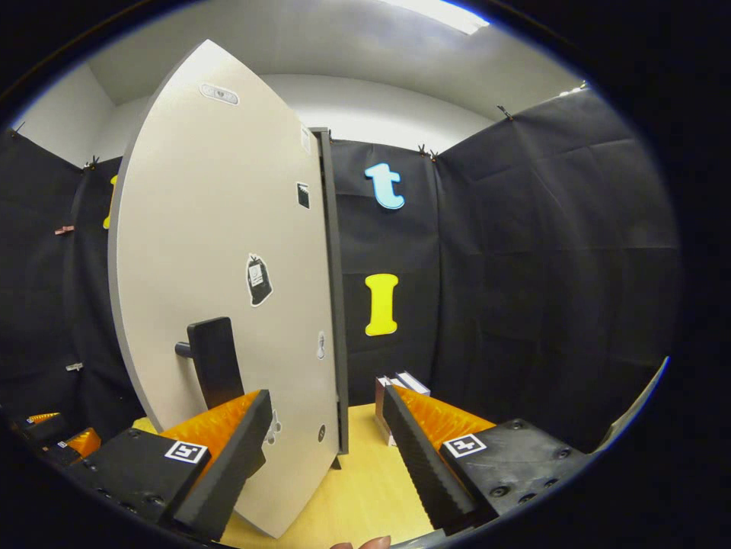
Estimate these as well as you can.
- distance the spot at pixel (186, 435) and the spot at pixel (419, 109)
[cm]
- Roughly 168.2 centimetres in a straight line.
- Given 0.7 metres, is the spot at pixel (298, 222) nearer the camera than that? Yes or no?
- Yes.
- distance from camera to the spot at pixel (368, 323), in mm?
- Somewhere near 985 millimetres.
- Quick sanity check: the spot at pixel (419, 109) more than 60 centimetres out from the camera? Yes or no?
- Yes.
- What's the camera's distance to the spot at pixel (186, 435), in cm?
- Estimated at 6.2 centimetres.
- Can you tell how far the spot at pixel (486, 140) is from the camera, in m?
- Looks like 0.729 metres.
